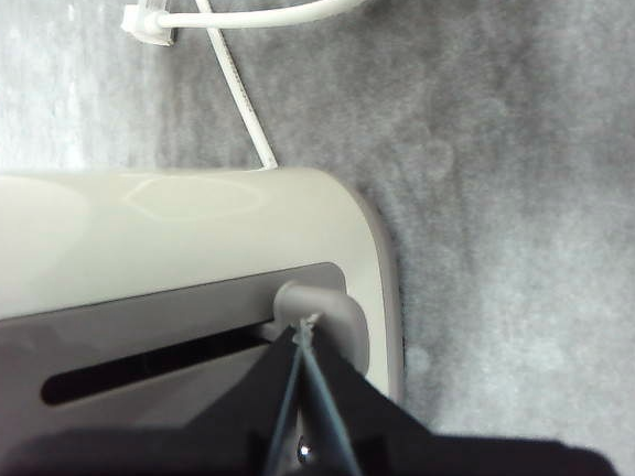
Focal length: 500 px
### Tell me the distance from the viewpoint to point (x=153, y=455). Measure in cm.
5.4 centimeters

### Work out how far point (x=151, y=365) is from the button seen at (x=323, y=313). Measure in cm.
4.8 centimeters

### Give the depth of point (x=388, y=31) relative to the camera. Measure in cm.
19.6 centimeters

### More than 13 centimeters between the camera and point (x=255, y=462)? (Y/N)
N

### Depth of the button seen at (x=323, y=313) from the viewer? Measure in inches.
5.4 inches

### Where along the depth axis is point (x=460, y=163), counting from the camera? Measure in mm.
179 millimeters

